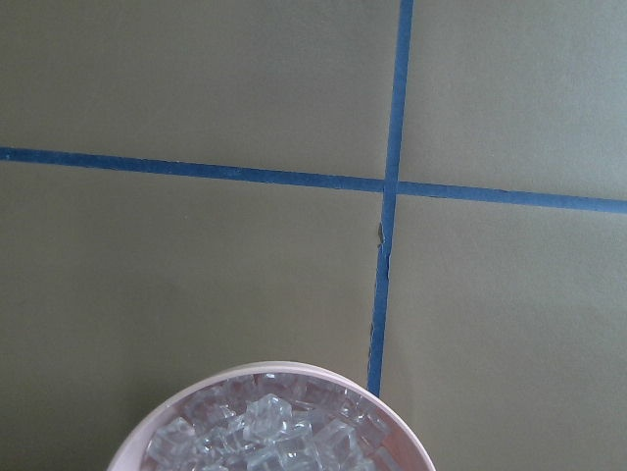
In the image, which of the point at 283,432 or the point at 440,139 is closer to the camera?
the point at 283,432

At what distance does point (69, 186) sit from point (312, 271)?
19.4 cm

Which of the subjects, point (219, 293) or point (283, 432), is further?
point (219, 293)

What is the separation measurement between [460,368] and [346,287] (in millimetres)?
111

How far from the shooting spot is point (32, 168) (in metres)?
0.34

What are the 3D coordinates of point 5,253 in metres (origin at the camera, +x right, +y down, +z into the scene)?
(-0.233, 0.015, 0.340)

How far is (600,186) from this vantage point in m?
0.36

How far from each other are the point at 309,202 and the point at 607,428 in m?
0.30

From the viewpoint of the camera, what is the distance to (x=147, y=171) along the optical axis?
34.4cm

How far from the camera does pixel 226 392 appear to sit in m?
0.30

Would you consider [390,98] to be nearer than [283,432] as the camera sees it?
No

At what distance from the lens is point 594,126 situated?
1.174 feet

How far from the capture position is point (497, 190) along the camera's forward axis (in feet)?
1.17

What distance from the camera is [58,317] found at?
342mm

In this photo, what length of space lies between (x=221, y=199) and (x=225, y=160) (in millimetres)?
30

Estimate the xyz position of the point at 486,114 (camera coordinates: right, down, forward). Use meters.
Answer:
(0.134, -0.093, 0.354)

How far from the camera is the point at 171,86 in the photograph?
0.34 metres

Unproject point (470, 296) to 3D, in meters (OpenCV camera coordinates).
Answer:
(0.122, 0.049, 0.356)

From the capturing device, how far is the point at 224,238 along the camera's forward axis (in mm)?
347

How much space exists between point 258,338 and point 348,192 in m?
0.13

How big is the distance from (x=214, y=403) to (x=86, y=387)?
0.376ft
